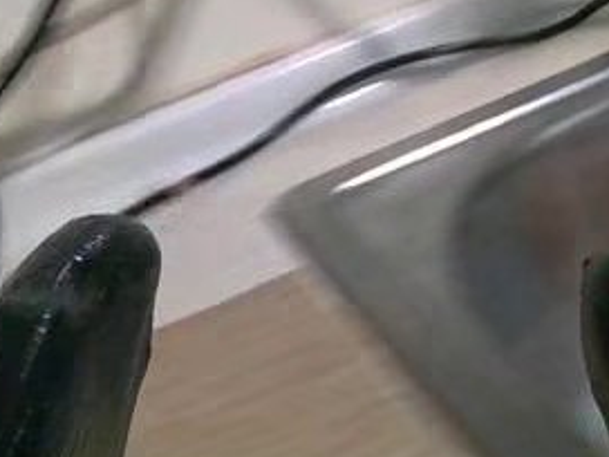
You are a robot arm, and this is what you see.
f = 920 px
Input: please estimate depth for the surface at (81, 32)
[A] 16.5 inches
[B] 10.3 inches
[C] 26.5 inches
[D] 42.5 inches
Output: [A] 16.5 inches
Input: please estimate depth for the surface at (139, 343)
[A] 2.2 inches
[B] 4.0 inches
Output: [B] 4.0 inches
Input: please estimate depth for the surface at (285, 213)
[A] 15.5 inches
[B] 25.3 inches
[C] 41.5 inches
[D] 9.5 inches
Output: [A] 15.5 inches
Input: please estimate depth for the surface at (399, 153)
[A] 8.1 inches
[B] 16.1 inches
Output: [B] 16.1 inches
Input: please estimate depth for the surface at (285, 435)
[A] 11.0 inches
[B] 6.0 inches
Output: [A] 11.0 inches
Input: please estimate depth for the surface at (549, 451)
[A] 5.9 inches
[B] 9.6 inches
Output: [B] 9.6 inches
